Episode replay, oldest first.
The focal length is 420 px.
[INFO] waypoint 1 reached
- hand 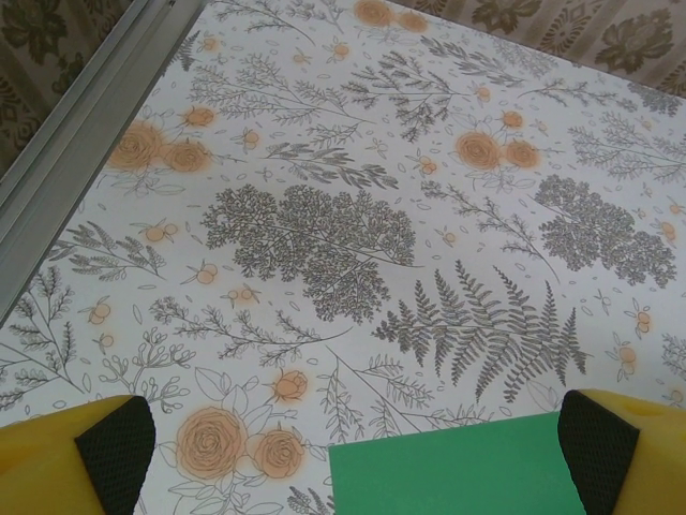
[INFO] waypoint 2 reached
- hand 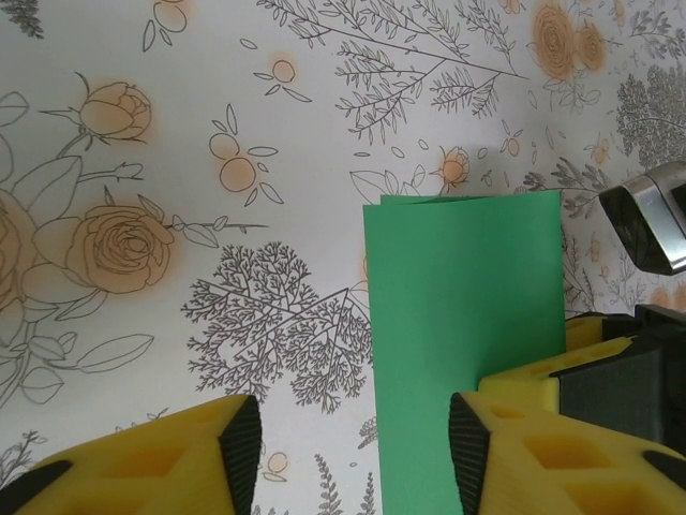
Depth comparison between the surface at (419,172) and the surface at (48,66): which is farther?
surface at (419,172)

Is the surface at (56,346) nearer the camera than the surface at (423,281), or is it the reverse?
surface at (56,346)

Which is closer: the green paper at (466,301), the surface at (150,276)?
surface at (150,276)

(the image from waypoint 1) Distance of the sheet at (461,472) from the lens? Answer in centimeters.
25.9

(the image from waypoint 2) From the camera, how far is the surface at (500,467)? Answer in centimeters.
6.4

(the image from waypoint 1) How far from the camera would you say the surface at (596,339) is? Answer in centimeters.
30.9

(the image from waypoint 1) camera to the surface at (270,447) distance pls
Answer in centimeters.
24.9

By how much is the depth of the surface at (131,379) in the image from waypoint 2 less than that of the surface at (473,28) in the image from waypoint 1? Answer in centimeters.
32.6

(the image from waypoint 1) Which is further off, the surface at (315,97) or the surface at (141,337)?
surface at (315,97)

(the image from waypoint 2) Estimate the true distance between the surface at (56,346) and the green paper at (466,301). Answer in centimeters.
14.5

